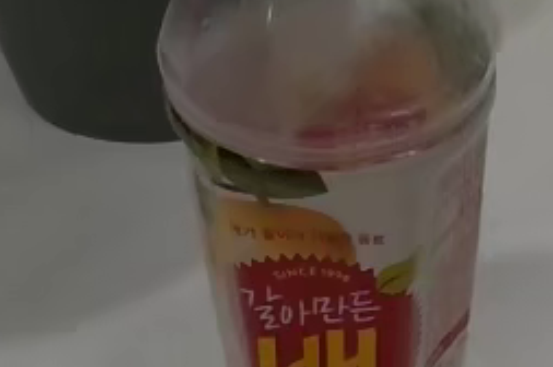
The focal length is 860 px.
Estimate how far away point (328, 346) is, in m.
0.19
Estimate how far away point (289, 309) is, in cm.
18.6
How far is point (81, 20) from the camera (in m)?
0.34
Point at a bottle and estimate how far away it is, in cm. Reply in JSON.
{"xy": [331, 77], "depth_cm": 14.9}
